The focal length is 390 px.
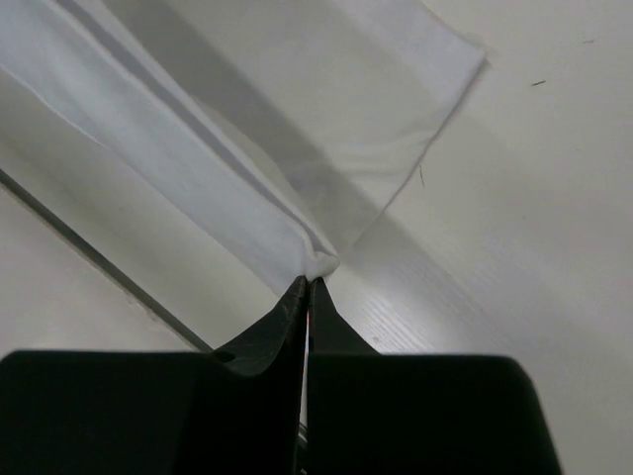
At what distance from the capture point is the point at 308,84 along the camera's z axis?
284 millimetres

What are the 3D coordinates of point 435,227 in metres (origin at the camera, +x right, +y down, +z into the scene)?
(0.084, -0.006, 0.295)

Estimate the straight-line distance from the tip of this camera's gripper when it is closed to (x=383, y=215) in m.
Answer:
0.16

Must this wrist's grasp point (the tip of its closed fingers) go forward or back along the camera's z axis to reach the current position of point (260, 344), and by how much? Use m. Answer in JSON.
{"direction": "back", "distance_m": 0.066}

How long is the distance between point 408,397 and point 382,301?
0.963 ft

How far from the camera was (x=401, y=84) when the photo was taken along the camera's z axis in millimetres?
272

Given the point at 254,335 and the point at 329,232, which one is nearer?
the point at 254,335

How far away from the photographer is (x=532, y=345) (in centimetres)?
30.5

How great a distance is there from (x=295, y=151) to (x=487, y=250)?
0.539ft

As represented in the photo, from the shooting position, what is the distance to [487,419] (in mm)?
30

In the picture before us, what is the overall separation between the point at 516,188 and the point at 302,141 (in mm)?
161

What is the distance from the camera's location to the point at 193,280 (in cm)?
35.0

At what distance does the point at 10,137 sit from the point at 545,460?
451mm

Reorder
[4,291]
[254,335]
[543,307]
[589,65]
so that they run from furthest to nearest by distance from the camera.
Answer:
[4,291]
[543,307]
[589,65]
[254,335]

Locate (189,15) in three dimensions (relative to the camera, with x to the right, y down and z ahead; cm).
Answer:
(-10.2, -16.4, 28.7)

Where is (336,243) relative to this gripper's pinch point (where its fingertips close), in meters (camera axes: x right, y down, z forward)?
(0.015, -0.012, 0.164)

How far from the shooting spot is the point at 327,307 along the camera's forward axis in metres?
0.11

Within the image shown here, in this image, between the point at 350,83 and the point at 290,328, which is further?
the point at 350,83

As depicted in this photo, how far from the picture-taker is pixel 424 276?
307 millimetres

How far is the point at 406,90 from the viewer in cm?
27.3

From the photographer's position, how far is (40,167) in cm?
35.0

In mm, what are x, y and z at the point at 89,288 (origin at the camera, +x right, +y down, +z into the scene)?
(-226, 52, 369)

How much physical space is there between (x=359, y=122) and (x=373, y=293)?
5.34 inches

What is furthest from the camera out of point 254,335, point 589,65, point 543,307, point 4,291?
point 4,291

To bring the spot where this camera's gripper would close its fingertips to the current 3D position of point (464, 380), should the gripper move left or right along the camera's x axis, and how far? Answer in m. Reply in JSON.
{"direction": "right", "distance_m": 0.018}

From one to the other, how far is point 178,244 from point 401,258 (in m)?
0.19

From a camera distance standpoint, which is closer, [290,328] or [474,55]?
[290,328]
